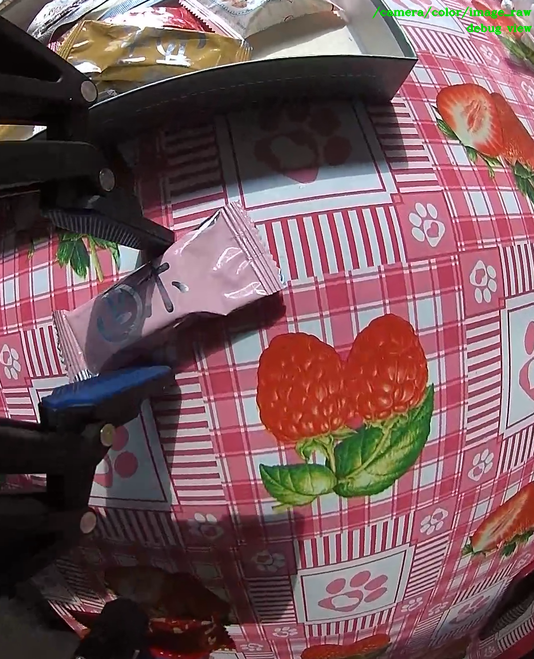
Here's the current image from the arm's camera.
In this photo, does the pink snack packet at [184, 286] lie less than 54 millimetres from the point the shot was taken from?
no
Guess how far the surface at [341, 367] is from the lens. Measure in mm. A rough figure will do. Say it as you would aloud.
one hundred twenty-two millimetres
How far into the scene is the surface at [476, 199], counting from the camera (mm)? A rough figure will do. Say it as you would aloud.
one hundred thirteen millimetres
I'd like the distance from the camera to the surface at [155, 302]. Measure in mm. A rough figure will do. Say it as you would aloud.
one hundred three millimetres
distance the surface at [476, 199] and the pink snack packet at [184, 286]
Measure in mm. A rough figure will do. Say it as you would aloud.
one hundred thirty-nine millimetres
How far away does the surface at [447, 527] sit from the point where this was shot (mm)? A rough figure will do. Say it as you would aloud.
one hundred twenty-nine millimetres
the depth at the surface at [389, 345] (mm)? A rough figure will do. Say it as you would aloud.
one hundred twenty millimetres
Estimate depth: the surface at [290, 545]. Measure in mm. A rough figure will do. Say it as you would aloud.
one hundred thirty millimetres
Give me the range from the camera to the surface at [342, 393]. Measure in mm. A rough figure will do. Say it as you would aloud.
one hundred twenty-three millimetres
